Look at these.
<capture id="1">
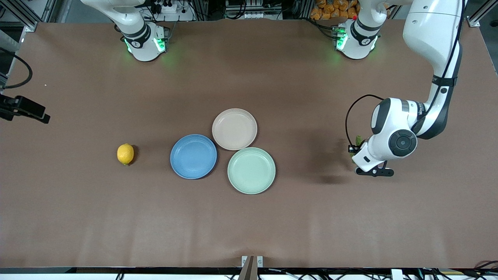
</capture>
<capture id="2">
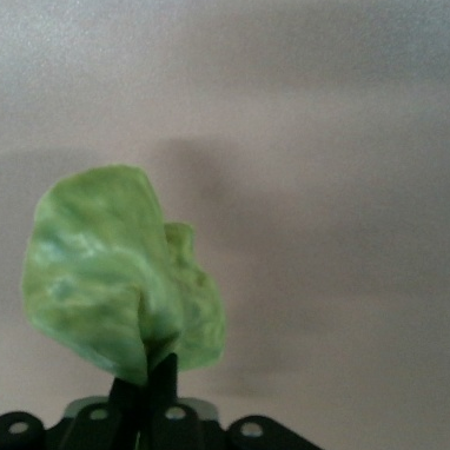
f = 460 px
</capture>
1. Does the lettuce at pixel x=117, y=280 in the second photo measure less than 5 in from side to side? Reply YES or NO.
YES.
